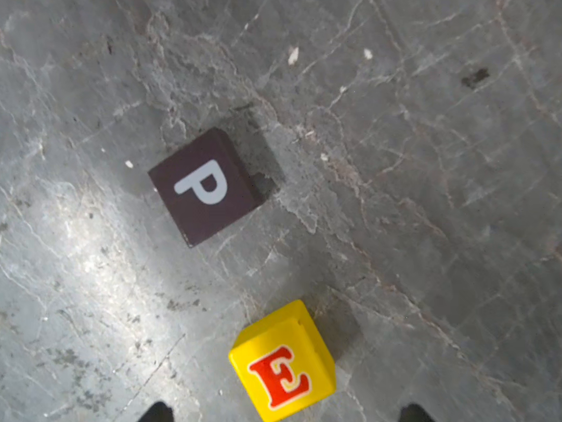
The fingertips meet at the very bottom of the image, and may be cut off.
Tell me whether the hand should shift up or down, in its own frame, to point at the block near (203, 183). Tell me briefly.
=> Move up.
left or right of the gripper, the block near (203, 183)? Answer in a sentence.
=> Relative to the end effector, the block near (203, 183) falls on the left.
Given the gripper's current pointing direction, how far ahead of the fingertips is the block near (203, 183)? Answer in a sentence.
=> To be level with the block near (203, 183), the gripper must still advance 5.0 centimetres.
